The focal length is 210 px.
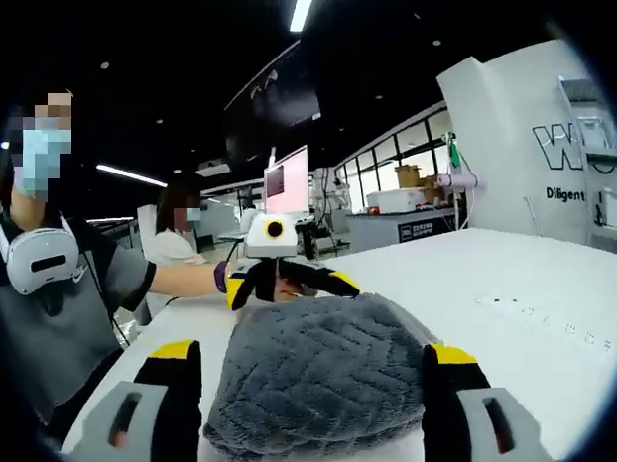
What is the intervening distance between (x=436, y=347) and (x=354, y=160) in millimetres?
6174

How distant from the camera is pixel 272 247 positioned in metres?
0.295

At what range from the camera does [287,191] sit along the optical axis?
77.5 centimetres

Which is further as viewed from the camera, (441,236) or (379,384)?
(441,236)

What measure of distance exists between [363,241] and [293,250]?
7.923 ft

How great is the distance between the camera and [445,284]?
0.318 meters

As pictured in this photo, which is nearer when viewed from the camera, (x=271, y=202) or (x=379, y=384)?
(x=379, y=384)

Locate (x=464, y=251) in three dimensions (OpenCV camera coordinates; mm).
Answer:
(441, 48, 471)

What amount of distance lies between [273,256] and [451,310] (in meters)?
0.275

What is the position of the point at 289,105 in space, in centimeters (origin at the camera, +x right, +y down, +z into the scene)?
(-6.5, -41.6, 60.1)

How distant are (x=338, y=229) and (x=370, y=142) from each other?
244.3cm

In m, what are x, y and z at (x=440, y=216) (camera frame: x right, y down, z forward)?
(1.480, -0.188, 2.017)

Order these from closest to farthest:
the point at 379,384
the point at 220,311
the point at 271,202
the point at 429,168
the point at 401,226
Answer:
the point at 379,384
the point at 220,311
the point at 271,202
the point at 401,226
the point at 429,168

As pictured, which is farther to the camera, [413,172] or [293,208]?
[413,172]

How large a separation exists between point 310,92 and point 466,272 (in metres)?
0.625

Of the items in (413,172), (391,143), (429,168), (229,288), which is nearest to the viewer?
(229,288)

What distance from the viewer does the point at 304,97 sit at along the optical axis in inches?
21.73

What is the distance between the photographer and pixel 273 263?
0.306 metres

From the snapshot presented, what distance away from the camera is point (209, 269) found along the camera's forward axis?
398 millimetres

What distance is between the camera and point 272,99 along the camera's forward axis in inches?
25.41

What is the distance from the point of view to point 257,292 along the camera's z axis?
31.4 centimetres

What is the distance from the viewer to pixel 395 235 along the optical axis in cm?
201.0

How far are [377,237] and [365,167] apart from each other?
3.688 metres
